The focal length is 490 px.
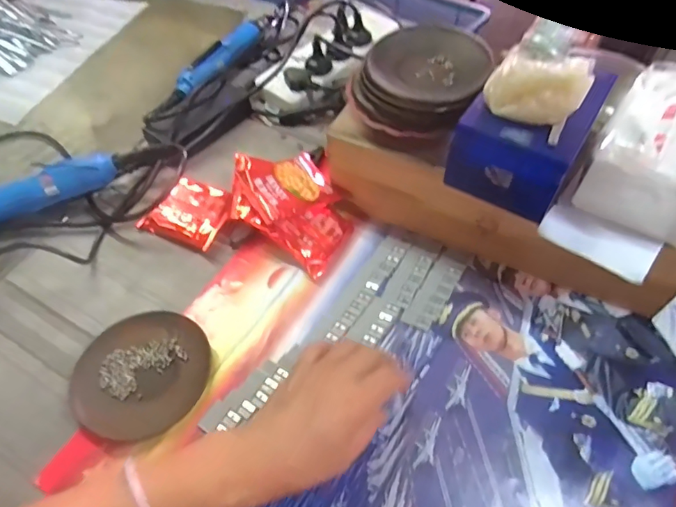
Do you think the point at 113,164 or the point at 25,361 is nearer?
the point at 25,361

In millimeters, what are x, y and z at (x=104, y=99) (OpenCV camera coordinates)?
(-328, -215, 684)

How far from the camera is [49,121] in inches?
26.02

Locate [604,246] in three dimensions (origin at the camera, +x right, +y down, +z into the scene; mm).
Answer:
(219, -6, 402)

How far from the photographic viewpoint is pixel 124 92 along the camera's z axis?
696 millimetres

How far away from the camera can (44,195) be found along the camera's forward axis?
0.53m

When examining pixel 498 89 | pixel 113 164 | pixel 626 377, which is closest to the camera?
pixel 498 89

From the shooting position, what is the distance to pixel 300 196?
0.51 meters

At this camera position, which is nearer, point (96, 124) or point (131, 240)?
point (131, 240)

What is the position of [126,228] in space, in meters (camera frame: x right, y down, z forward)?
(-0.235, -0.027, 0.542)

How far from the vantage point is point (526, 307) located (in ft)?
1.56

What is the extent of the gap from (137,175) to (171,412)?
0.31 meters

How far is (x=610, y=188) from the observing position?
383 mm

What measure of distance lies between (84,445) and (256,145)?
0.39 meters

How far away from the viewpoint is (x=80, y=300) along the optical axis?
48.9 cm

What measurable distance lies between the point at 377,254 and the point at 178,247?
0.701 feet

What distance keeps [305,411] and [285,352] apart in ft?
0.40

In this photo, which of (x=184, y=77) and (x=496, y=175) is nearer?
(x=496, y=175)

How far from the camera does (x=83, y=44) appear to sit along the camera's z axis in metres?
0.79

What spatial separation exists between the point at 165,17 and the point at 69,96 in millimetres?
201

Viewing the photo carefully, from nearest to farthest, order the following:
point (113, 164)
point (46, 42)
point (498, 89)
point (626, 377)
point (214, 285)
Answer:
point (498, 89), point (626, 377), point (214, 285), point (113, 164), point (46, 42)

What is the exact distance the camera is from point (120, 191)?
0.59 meters

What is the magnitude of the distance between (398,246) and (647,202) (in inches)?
8.92
